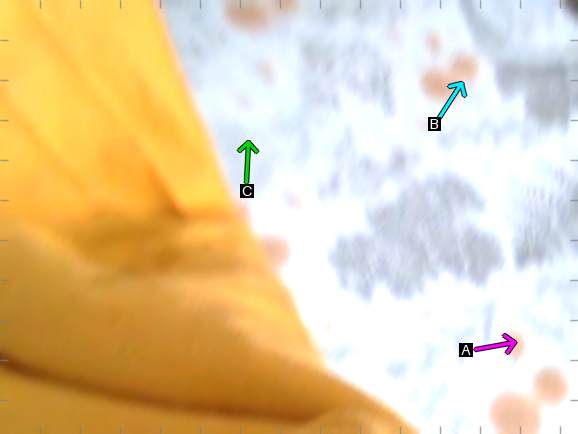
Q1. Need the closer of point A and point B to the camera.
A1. point A

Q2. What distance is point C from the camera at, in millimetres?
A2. roughly 564 millimeters

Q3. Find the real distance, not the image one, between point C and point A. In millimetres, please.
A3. roughly 250 millimeters

